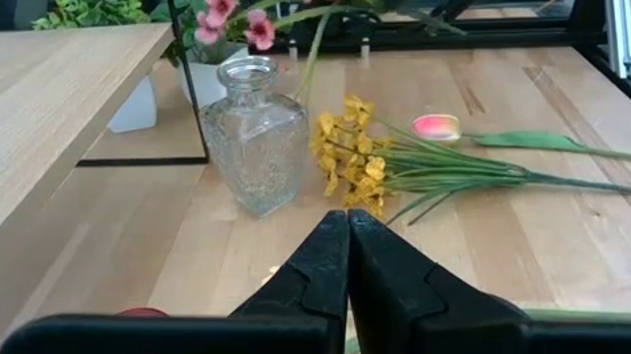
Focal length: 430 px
Query: Which of the two, pixel column 7, row 178 or pixel column 113, row 85, is further from the camera?
[1] pixel column 113, row 85
[2] pixel column 7, row 178
Result: 1
Query: Can you tell me which is farther away, pixel column 313, row 306 or pixel column 210, row 252?
[1] pixel column 313, row 306
[2] pixel column 210, row 252
Result: 2
Query: How far off is pixel column 630, row 73 from pixel column 313, row 306?
[1] 26 in
[2] 14 in
Result: 1
Query: Need depth of pixel column 630, row 73 from the camera.
[1] 41 in
[2] 22 in
[3] 12 in
[4] 77 in
Result: 2
Query: Tell me how far into the scene pixel column 111, row 23 sits, measured from the camera.
[1] 33 in
[2] 17 in
Result: 2
Query: From where this photo was taken, how far away is pixel column 337, row 112?
[1] 42 in
[2] 21 in
Result: 2
Query: I'd like to know the distance between pixel column 111, row 23 and pixel column 337, row 112.
[1] 11 in
[2] 17 in
[3] 43 in
[4] 27 in
Result: 1
